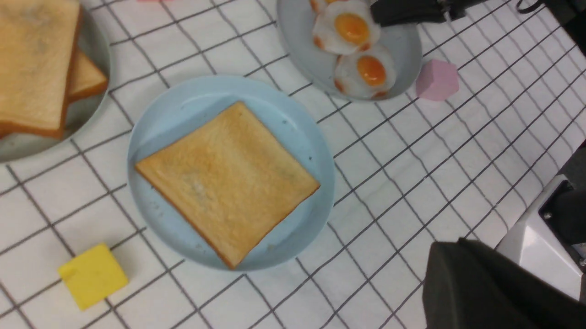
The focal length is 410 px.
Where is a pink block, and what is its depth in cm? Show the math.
Position in the image: (436, 87)
Opposite edges: (437, 60), (437, 100)
Size in the image = 100 - 60 = 40 px
True size ≈ 4.8 cm
Depth = focal length × true size / size in the image = 410 × 4.8 / 40 = 49.2 cm
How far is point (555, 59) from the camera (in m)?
0.638
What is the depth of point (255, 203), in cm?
35.5
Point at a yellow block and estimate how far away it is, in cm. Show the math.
Position in the image: (92, 273)
Opposite edges: (80, 255), (105, 297)
Size in the image = √((105 - 80)² + (297 - 255)²) = 49 px
True size ≈ 3.4 cm
Depth = focal length × true size / size in the image = 410 × 3.4 / 49 = 28.4 cm
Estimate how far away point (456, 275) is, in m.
0.097
